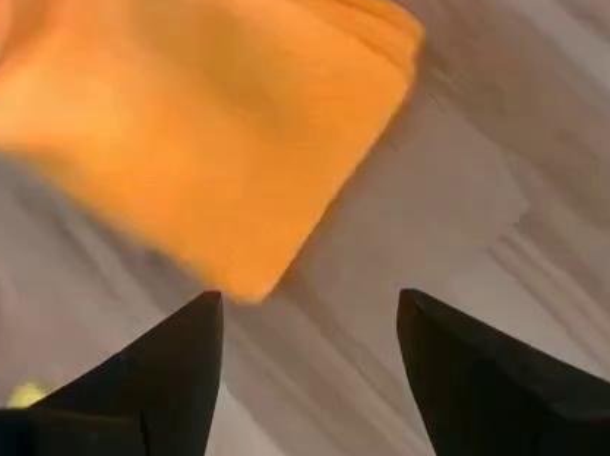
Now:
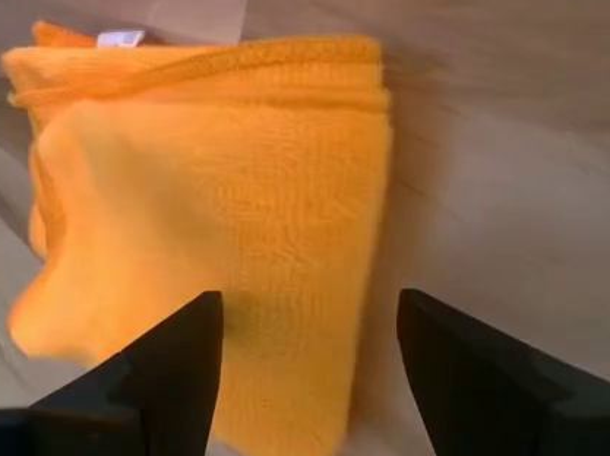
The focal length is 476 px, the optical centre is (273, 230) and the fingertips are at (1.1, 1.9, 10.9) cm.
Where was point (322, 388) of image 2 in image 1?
[273, 259]
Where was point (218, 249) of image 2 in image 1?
[262, 122]
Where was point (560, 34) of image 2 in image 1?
[519, 87]
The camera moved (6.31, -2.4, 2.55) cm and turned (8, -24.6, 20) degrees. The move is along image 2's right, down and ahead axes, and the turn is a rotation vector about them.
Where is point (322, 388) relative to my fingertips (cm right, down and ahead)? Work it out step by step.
Same point in image 1: (273, 259)
Lens distortion: small
Corrected for the turn = (273, 259) rotated by (-8, 24.6, -20) degrees = (513, 292)
Shift in x = 513 − 322 = 191 px
Pixels from centre = 513 − 273 = 240 px
Depth = (focal length × move right − pixels from centre × move ahead) / shift = (476 × 6.31 − 240 × 2.55) / 191 = (3003.56 − 612) / 191 = 2391.56 / 191 = 12.5 cm
Right of the camera = (x − centre x) × depth / focal length = (322 − 273) × 12.5 / 476 = 1.3 cm
Down from the camera = (y − centre y) × depth / focal length = (388 − 230) × 12.5 / 476 = 4.1 cm
Offset = (right, down, depth) − fingertips = (1.3, 4.1, 12.5) − (1.1, 1.9, 10.9) = (0.2, 2.2, 1.6) cm
Between the fingers? no
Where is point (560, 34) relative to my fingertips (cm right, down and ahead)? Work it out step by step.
Same point in image 1: (519, 87)
Lens distortion: small
Corrected for the turn = (519, 87) rotated by (-8, 24.6, -20) degrees = (758, -23)
Shift in x = 758 − 560 = 198 px
Pixels from centre = 758 − 273 = 485 px
Depth = (focal length × move right − pixels from centre × move ahead) / shift = (476 × 6.31 − 485 × 2.55) / 198 = (3003.56 − 1236.75) / 198 = 1766.81 / 198 = 8.9 cm
Right of the camera = (x − centre x) × depth / focal length = (560 − 273) × 8.9 / 476 = 5.4 cm
Down from the camera = (y − centre y) × depth / focal length = (34 − 230) × 8.9 / 476 = -3.7 cm
Offset = (right, down, depth) − fingertips = (5.4, -3.7, 8.9) − (1.1, 1.9, 10.9) = (4.3, -5.6, -2.0) cm
Between the fingers? no
